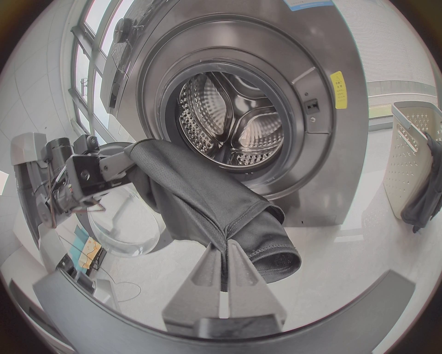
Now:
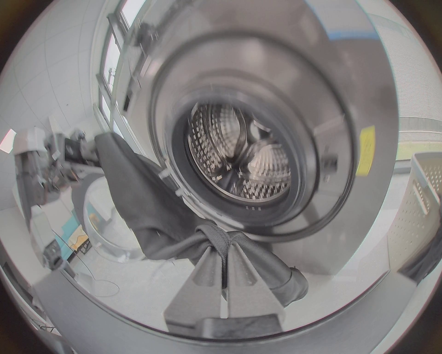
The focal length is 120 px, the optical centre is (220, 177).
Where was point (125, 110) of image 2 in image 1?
[112, 107]
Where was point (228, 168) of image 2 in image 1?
[220, 146]
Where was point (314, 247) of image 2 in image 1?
[317, 193]
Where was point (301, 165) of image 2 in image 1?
[288, 111]
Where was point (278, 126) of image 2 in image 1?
[262, 82]
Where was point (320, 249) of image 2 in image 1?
[323, 195]
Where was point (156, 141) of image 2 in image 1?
[149, 128]
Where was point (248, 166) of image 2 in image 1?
[239, 140]
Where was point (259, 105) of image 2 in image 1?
[243, 68]
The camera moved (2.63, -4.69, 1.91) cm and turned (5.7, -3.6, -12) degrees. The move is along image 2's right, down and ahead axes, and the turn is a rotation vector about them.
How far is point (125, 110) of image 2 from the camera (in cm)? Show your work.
Match in image 1: (112, 107)
Lens distortion: too large to triangulate
Depth ≈ 28.6 cm
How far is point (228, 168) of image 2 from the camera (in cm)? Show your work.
Match in image 1: (220, 146)
Lens distortion: small
Corrected for the turn = (220, 146) rotated by (-5.7, 3.6, 12) degrees = (233, 160)
Parallax in y = 160 - 168 = -8 px, too small to triangulate
Depth ≈ 60.3 cm
